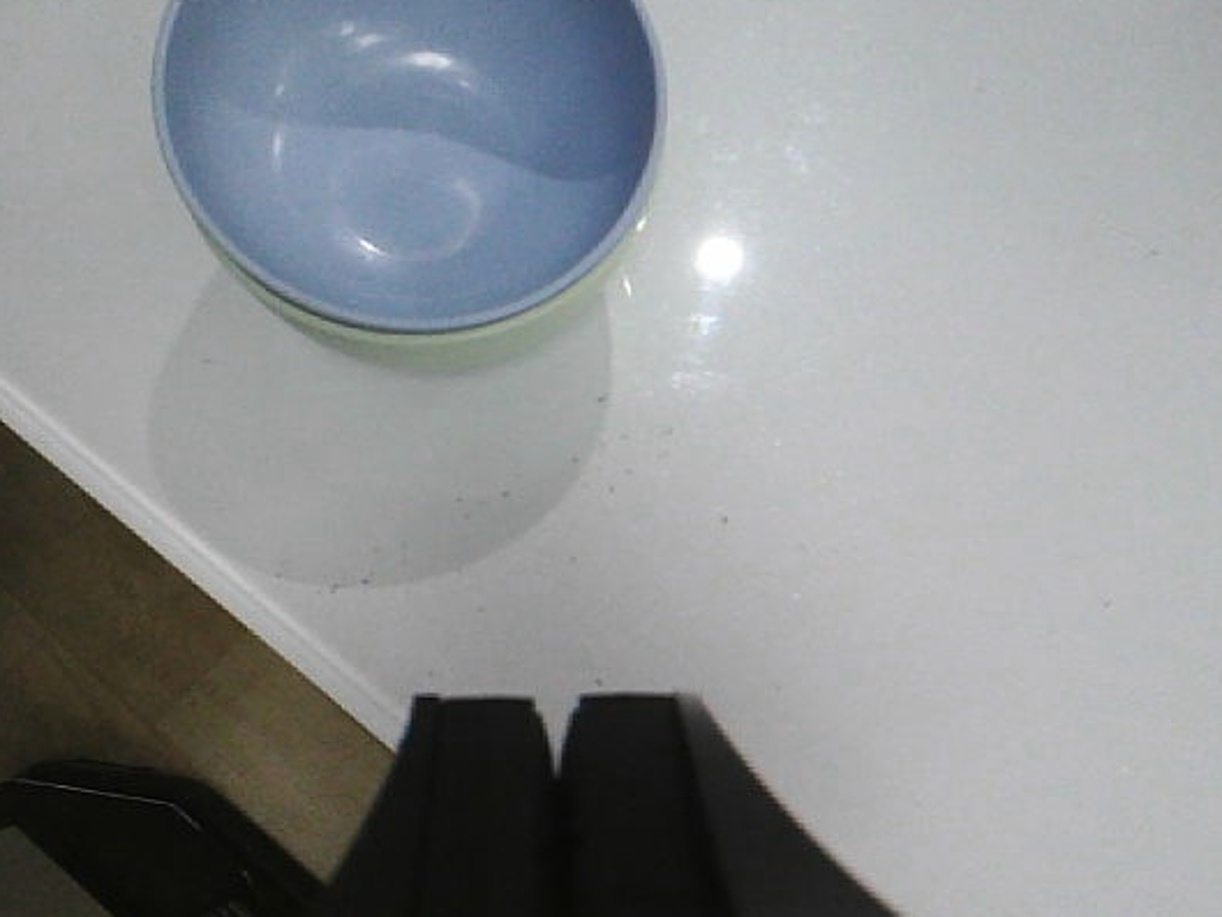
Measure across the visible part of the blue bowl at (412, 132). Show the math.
True span ≈ 12.9 cm
Edge pixels: (160, 139), (657, 139)
Apparent span = 657 − 160 = 497 px
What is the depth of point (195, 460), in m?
0.342
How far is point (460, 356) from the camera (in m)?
0.314
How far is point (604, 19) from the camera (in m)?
0.325
